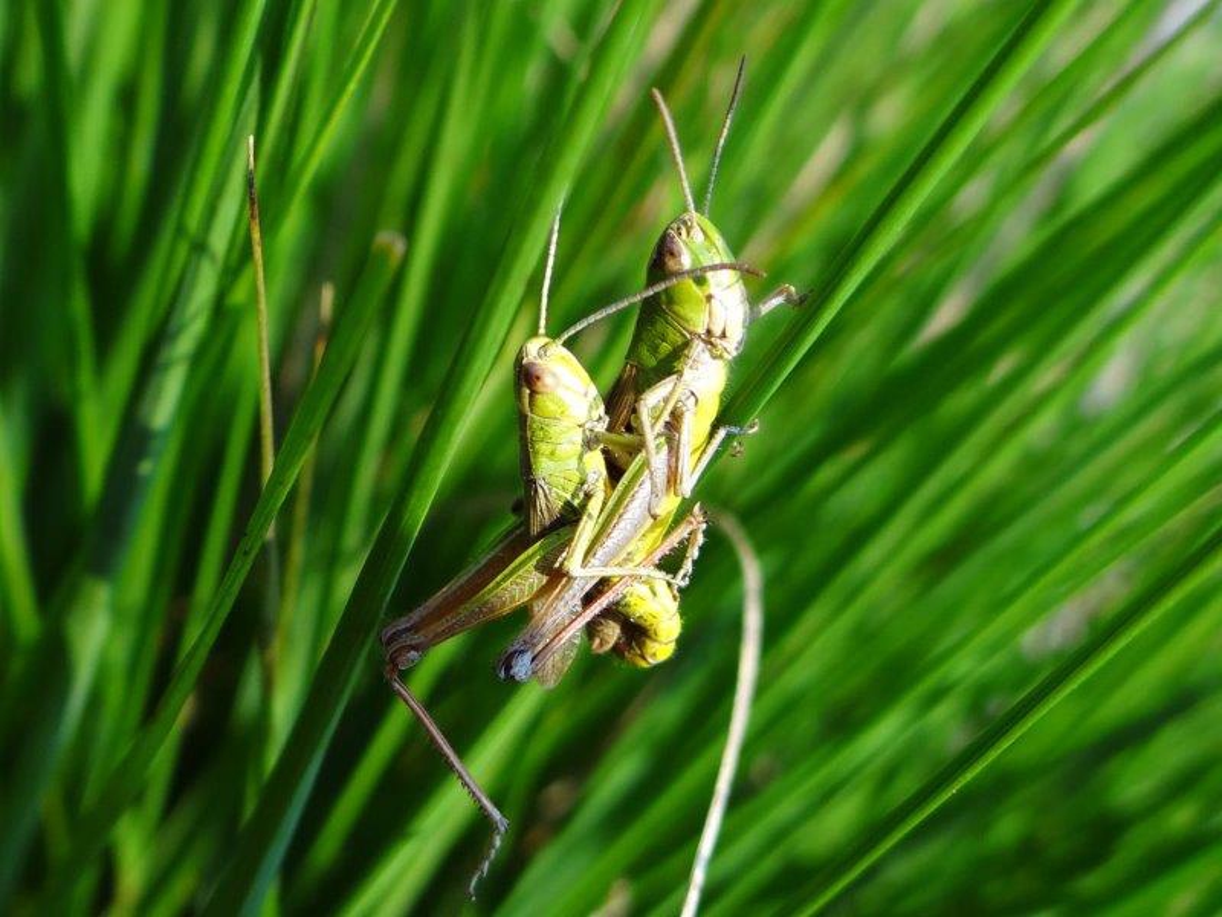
The actual distance between the mating grasshopper pair near (x=607, y=473) and the point at (x=596, y=205) is close to 1.2 centimeters.
The mating grasshopper pair near (x=607, y=473) has a depth from the camera of 6.6 centimeters.
Looking through the camera, the point at (x=596, y=205) is about 6.6 centimeters away.
The depth of the point at (x=179, y=336) is 5.7 centimeters.
